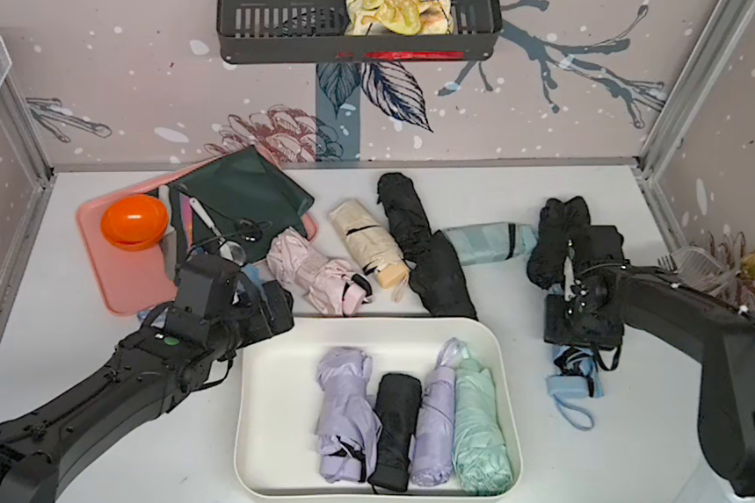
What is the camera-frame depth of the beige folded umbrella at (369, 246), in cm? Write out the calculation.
Actual size: about 18.3 cm
Edge pixels: (336, 205), (402, 286)
Size in pixels = sqrt((402 - 336)^2 + (286 - 205)^2) = 104 px
Focal length: about 640 px
Distance from the camera = focal length * actual size / size in pixels = 640 * 18.3 / 104 = 112.6 cm
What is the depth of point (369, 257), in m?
1.055
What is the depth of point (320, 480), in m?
0.849
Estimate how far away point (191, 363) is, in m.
0.646
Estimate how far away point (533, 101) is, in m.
1.199
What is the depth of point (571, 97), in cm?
119.2
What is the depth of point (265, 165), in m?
1.228
